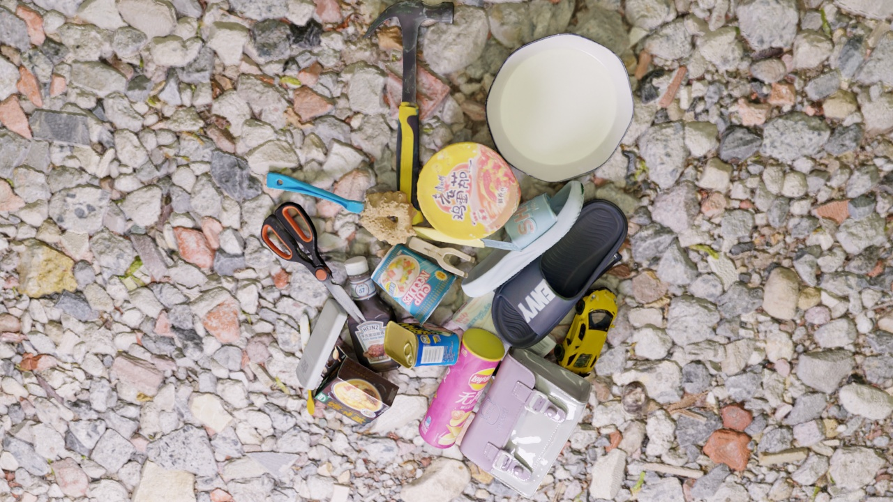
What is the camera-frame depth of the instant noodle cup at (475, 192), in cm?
92.8
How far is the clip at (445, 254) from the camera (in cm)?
97.7
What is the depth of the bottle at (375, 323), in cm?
104.5
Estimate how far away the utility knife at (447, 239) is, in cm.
94.7
